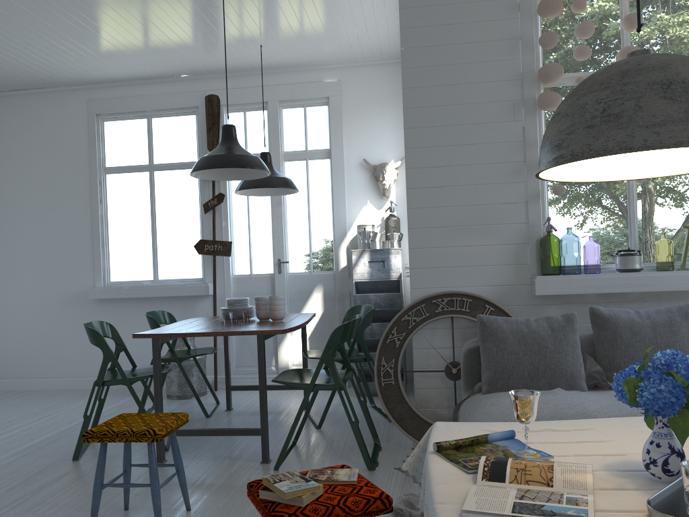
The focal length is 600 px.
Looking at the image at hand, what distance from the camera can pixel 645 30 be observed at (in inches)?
168

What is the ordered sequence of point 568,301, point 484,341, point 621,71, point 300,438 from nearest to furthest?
point 621,71 < point 484,341 < point 568,301 < point 300,438

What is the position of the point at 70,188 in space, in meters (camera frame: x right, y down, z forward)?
(-3.33, -0.98, 7.25)

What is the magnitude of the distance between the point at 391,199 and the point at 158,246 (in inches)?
112

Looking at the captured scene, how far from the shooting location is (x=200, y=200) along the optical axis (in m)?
7.10

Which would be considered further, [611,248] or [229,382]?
[229,382]

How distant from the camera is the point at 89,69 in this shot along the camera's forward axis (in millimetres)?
6693

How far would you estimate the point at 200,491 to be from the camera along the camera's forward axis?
366cm

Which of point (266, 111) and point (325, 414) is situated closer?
point (325, 414)

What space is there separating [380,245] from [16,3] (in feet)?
13.0

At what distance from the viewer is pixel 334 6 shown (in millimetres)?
5325

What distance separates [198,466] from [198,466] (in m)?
0.01

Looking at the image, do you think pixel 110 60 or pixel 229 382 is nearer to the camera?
pixel 229 382

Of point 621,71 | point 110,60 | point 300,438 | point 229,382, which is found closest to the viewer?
point 621,71

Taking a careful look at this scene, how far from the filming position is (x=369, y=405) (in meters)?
5.76

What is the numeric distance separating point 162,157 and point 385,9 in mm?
3246

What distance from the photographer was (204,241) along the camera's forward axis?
6.83 meters

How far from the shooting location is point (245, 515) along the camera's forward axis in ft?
10.7

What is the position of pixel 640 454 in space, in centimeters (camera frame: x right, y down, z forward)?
(93, 58, 187)

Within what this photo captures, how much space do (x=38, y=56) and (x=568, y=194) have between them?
544cm

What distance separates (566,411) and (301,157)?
463 cm

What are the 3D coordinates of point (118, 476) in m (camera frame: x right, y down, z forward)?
(-1.24, 1.14, 3.28)

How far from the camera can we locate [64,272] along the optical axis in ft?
23.8
